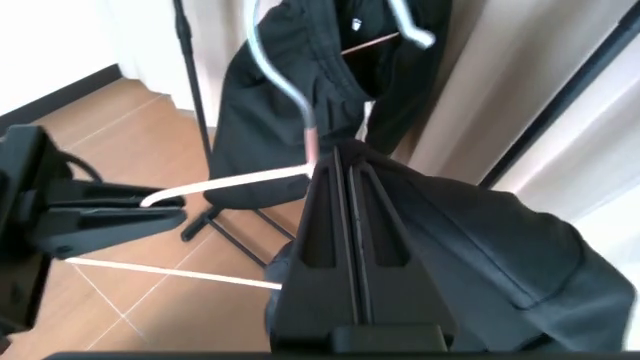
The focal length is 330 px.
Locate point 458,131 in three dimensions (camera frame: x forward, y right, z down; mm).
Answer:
(802, 351, -122)

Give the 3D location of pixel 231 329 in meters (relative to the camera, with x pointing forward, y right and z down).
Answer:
(1.112, -0.292, 0.511)

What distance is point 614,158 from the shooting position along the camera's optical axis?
0.612 m

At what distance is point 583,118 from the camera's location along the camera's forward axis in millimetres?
638

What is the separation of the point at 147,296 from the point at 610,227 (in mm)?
1354

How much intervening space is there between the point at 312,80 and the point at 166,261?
104.1 cm

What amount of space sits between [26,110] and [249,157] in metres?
1.310

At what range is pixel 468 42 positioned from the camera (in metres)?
0.588

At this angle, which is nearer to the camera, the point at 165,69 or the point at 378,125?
the point at 378,125

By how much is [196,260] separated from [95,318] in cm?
35.8

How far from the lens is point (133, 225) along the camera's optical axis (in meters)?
0.194

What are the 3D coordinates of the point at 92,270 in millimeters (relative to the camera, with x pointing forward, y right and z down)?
(1151, -799, 320)

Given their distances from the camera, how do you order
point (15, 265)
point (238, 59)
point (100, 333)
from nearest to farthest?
point (15, 265) < point (238, 59) < point (100, 333)

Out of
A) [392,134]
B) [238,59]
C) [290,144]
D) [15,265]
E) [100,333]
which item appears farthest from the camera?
[100,333]

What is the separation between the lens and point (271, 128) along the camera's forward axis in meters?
0.469

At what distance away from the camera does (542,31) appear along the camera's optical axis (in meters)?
0.554

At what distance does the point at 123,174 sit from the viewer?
137.3cm

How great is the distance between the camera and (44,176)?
0.650ft

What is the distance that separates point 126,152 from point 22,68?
1.468 ft

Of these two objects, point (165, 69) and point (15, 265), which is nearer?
point (15, 265)

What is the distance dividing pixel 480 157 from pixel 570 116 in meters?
0.191

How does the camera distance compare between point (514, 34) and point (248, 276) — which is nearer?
point (514, 34)

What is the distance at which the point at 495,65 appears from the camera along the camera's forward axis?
0.633m
